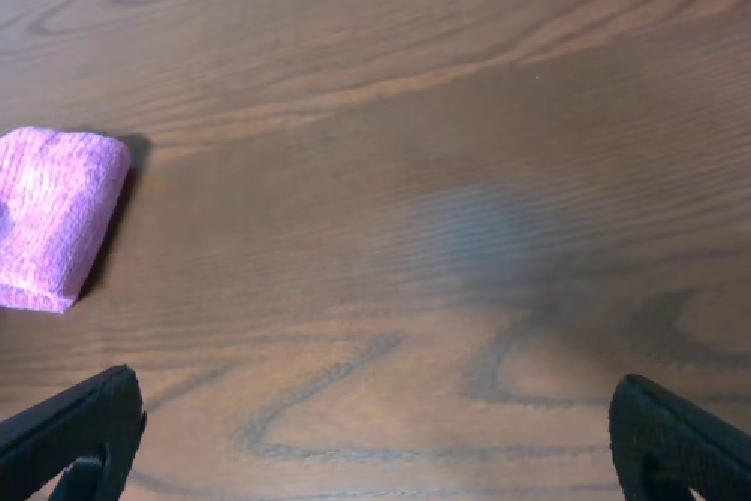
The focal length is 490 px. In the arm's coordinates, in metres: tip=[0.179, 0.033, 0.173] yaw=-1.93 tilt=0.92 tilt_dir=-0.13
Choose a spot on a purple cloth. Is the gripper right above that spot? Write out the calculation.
Purple cloth: at (8, 238)
Where the gripper would land: (473, 449)
Offset right in the picture ≈ -0.331 m
Offset up in the picture ≈ 0.146 m
Picture right, in the arm's axes = (cos(yaw), sin(yaw)) = (cos(-1.93), sin(-1.93)) = (-0.352, -0.936)
Picture up, in the arm's axes = (-sin(yaw), cos(yaw)) = (0.936, -0.352)
Move = offset right × picture right + offset up × picture up = -0.331 × (-0.352, -0.936) + 0.146 × (0.936, -0.352) = (0.253, 0.258) m
Goal = tip + move = (0.179, 0.033) + (0.253, 0.258) = (0.432, 0.291) m
Distance to move = √(0.253² + 0.258²) = 0.361 m
Lined up (within 0.02 m)? 0.361 ≥ 0.02, so no
